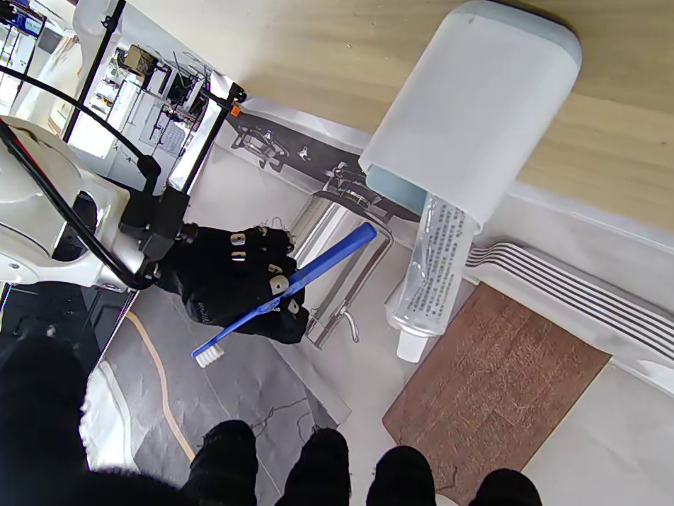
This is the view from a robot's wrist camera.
Give me the depth of the surface at (276,100). In millimeters, please. Number only.

927

camera to the surface at (596,378) distance pls
In millimeters, please. Number only.

458

What's the range from the camera to the surface at (359,33) (millimeters)? Number only.

383

